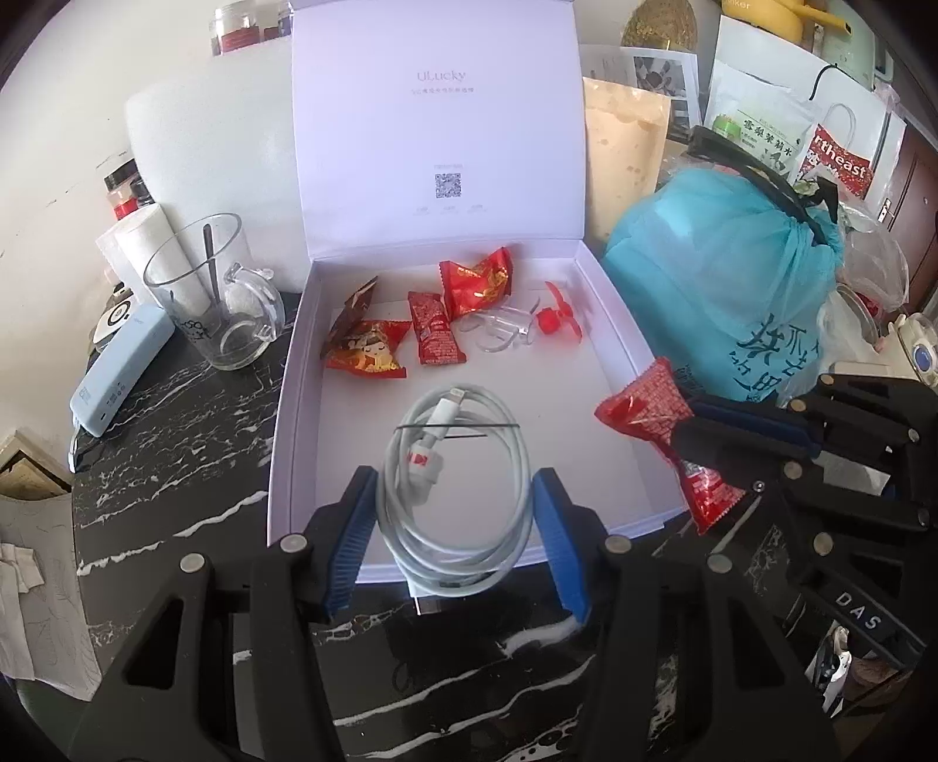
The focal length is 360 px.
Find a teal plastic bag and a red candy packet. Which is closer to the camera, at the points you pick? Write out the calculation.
Teal plastic bag: pixel (724, 284), depth: about 16.6 cm
Red candy packet: pixel (470, 289), depth: about 26.7 cm
Depths: 16.6 < 26.7
Closer to the camera: teal plastic bag
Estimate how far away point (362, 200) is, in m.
0.240
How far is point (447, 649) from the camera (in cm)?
15.8
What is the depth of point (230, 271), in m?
0.204
